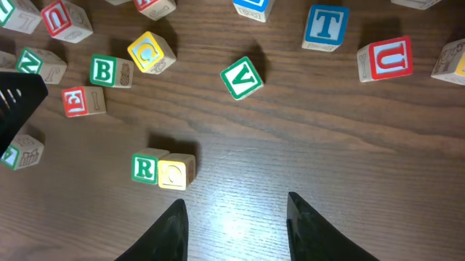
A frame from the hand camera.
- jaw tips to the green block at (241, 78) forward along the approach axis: 14.1 cm.
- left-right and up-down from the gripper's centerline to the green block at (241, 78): Right 0.9 cm, up 2.4 cm.
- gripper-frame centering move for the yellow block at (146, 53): Left 8.3 cm, up 4.4 cm.
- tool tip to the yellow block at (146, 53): 19.1 cm.
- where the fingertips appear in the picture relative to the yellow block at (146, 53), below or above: Below.
